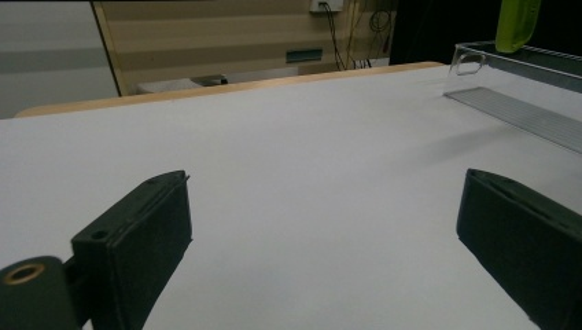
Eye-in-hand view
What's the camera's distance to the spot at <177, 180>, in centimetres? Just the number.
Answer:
8.7
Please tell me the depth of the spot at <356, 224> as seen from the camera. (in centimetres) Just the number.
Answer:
22.0
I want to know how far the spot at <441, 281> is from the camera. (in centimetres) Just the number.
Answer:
18.1
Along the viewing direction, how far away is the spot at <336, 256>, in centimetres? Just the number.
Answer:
19.5
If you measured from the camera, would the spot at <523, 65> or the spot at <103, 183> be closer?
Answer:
spot at <103, 183>
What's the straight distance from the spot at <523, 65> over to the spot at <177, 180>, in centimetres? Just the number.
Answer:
42.0
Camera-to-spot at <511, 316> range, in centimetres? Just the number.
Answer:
16.3
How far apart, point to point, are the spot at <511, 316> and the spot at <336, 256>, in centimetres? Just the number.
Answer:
10.0
